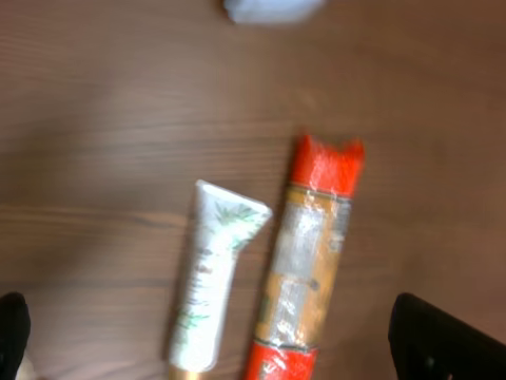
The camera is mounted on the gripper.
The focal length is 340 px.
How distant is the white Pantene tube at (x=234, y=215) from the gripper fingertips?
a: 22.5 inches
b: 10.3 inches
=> b: 10.3 inches
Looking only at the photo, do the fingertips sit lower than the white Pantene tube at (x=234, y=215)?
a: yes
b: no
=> a: yes
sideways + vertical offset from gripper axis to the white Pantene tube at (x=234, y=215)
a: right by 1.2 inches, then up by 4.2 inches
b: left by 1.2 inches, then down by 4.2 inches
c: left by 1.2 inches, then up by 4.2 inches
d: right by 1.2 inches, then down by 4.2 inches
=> d: right by 1.2 inches, then down by 4.2 inches
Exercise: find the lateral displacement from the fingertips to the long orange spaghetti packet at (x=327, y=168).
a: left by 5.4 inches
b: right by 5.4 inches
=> b: right by 5.4 inches
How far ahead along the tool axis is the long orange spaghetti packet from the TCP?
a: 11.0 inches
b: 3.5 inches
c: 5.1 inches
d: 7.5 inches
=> a: 11.0 inches
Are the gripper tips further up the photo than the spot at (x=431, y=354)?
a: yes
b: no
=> a: yes
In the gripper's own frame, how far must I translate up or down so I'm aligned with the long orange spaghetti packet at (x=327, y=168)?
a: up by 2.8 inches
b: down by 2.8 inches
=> b: down by 2.8 inches
